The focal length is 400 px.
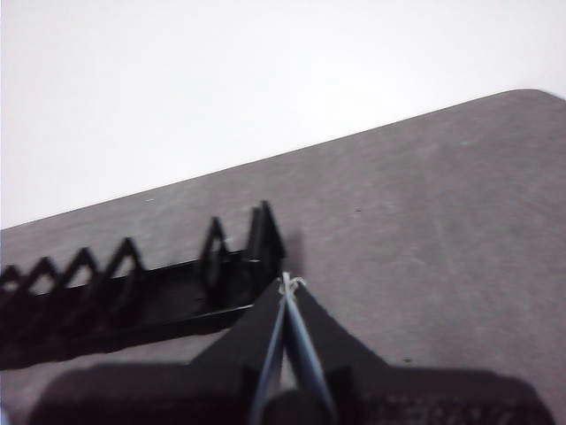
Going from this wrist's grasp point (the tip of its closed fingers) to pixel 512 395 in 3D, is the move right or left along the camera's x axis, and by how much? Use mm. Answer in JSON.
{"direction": "right", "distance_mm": 30}

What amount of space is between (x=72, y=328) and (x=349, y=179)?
418 mm

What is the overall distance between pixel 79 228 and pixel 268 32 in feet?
1.602

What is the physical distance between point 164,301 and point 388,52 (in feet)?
1.768

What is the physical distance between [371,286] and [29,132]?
70.3cm

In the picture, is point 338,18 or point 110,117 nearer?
point 338,18

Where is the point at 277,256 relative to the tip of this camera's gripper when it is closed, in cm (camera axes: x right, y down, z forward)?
(-1.5, 2.7, 33.3)

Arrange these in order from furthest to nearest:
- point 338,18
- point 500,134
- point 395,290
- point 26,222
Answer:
point 26,222
point 338,18
point 500,134
point 395,290

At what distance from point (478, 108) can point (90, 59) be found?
67.7cm

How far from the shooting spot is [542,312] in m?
0.324

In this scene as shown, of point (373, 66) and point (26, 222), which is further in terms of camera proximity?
point (26, 222)

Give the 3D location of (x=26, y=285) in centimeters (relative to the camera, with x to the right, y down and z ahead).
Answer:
(-30.6, 8.7, 46.6)

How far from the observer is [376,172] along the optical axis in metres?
0.609

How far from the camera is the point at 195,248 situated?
569 mm

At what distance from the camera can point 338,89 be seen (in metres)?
0.718

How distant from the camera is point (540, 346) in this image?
0.300 metres

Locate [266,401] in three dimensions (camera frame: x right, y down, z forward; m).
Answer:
(-0.005, 0.044, 0.092)

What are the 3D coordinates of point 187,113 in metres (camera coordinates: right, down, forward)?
(-0.188, -0.180, 0.736)

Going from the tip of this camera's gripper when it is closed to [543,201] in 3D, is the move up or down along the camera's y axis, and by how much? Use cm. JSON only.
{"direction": "up", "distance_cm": 3.7}

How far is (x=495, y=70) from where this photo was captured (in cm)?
70.4

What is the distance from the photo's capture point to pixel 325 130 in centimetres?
75.7

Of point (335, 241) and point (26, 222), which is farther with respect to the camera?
point (26, 222)

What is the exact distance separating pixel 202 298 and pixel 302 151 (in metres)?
0.421

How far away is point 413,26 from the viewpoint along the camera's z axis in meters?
0.666

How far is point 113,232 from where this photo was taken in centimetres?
68.7

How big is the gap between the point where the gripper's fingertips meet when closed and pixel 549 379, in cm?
24.9

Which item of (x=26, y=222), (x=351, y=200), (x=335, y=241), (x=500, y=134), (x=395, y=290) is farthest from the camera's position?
(x=26, y=222)
